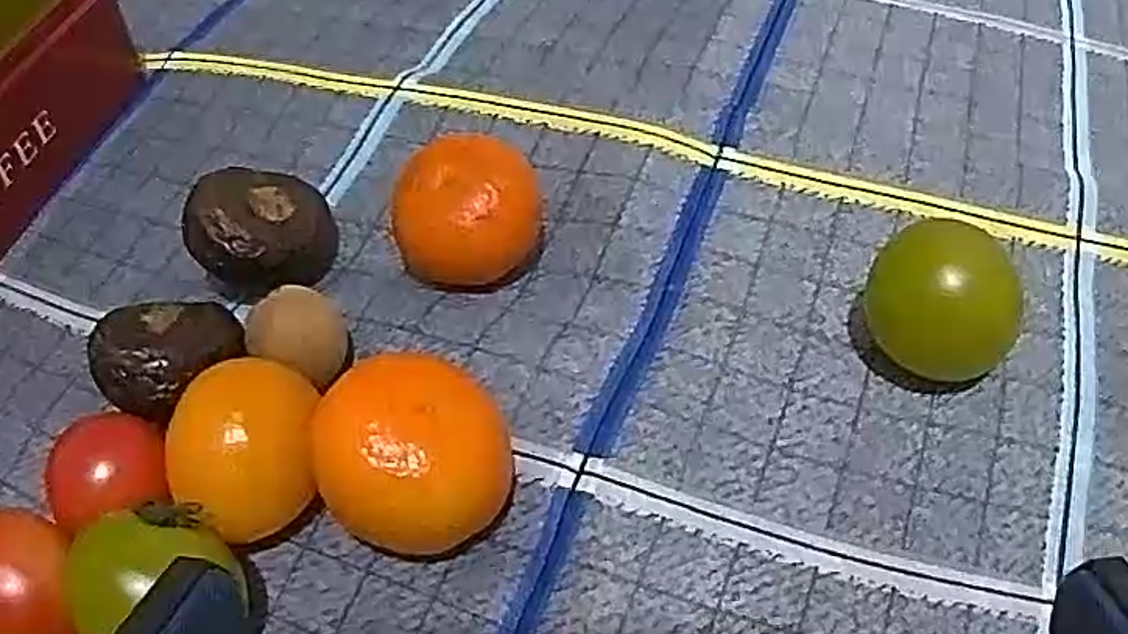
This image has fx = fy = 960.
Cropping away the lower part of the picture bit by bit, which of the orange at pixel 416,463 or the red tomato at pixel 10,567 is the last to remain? the orange
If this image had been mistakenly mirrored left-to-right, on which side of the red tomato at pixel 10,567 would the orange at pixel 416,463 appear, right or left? left
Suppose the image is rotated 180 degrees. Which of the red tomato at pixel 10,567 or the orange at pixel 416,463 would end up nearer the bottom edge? the orange
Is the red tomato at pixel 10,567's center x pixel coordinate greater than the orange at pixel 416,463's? no
